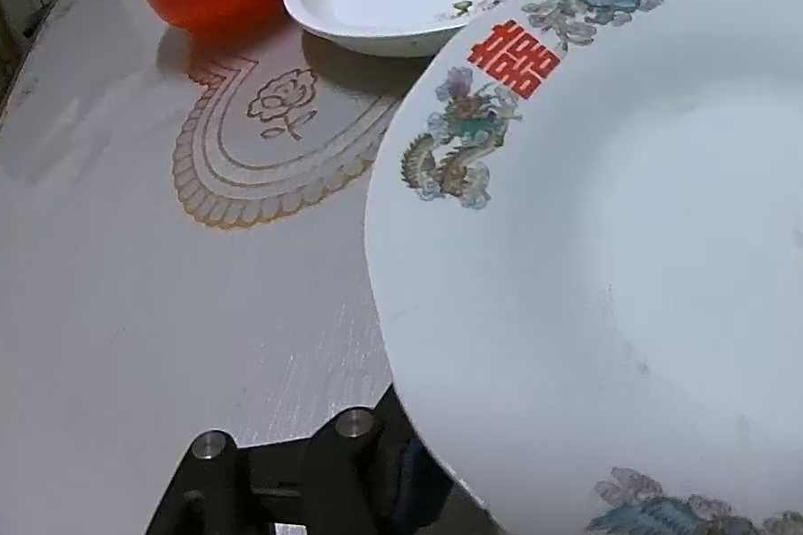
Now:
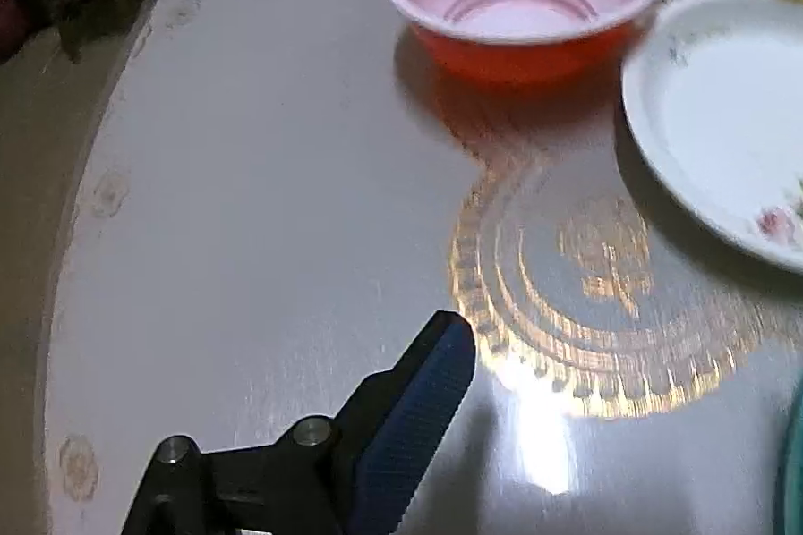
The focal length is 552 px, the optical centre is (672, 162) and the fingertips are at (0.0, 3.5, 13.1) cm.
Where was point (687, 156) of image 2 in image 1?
[352, 19]
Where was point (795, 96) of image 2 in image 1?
out of view
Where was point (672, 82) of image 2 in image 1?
out of view
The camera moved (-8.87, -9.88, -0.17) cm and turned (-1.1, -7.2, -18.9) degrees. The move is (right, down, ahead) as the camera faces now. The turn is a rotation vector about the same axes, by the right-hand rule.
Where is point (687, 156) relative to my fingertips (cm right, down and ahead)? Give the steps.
Same point in image 1: (352, 19)
Lens distortion: too large to triangulate
Depth ≈ 21.5 cm
Right of the camera = (x - centre x) · depth / focal length = (687 - 672) · 21.5 / 552 = 0.6 cm
Down from the camera = (y - centre y) · depth / focal length = (156 - 162) · 21.5 / 552 = -0.2 cm
From the fingertips = (right, down, depth) - fingertips = (0.6, -0.2, 21.5) - (0.0, 3.5, 13.1) = (0.6, -3.7, 8.4) cm
If I closed now, would that point be between the fingertips? no
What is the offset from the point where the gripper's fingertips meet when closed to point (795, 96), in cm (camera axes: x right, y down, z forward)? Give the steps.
Same point in image 1: out of view, so can't triangulate
Depth ≈ 24.9 cm
Right of the camera ≈ 5.7 cm
Down from the camera ≈ -3.1 cm
From the fingertips = (right, down, depth) - fingertips = (5.7, -3.1, 24.9) - (0.0, 3.5, 13.1) = (5.7, -6.6, 11.8) cm
If I closed now, would that point be between the fingertips? no
